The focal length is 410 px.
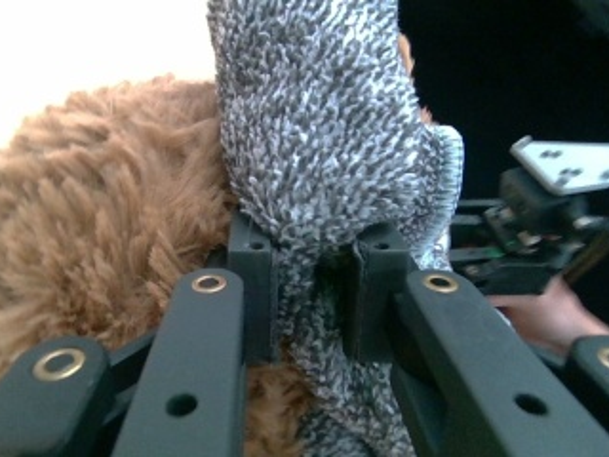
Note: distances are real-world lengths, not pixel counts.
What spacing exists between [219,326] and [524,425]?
43mm

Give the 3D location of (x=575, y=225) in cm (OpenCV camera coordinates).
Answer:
(16.2, -0.2, 25.8)

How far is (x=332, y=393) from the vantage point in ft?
0.31

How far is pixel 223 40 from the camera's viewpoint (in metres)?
0.09

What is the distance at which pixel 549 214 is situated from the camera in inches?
10.25

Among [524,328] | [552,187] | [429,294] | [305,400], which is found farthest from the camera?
[524,328]

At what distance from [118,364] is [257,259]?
0.03m

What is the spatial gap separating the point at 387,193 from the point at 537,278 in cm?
23.6

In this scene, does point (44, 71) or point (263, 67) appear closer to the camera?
point (263, 67)

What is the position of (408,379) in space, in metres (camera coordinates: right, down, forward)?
(0.019, 0.028, 0.078)

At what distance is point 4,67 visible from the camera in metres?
0.20

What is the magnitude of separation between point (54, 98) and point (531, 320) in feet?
1.15

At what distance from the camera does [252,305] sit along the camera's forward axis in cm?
8.6

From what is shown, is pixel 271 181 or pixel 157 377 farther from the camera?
pixel 271 181

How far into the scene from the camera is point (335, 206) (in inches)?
3.60

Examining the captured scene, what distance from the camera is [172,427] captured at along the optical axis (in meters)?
0.05

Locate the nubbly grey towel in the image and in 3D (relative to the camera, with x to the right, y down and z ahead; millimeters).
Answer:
[330,124], at (5, -23, 91)

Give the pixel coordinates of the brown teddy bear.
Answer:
(82,218)

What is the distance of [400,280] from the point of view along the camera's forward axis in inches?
3.40
